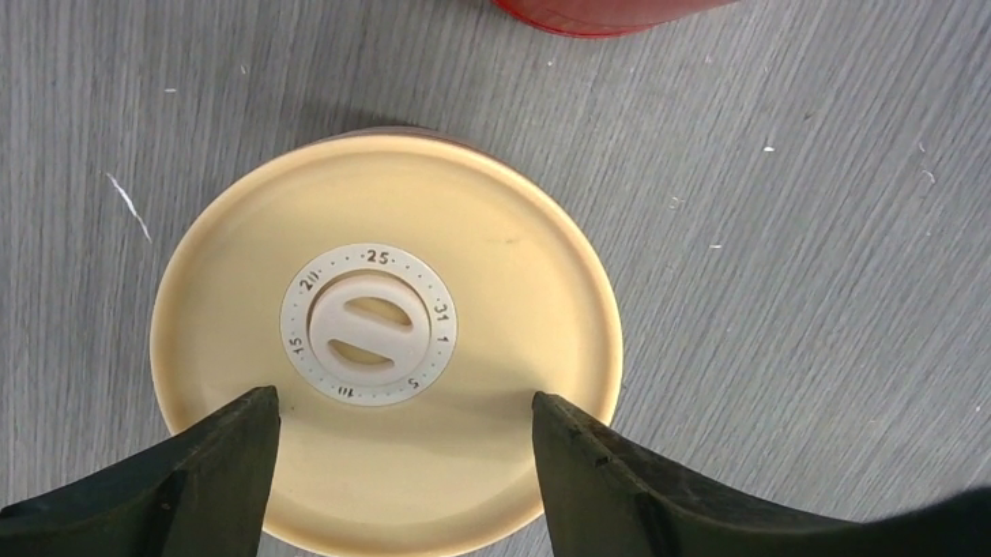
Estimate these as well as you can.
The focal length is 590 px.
Distance from the fingertips to the beige dial lid: 0.02 meters.
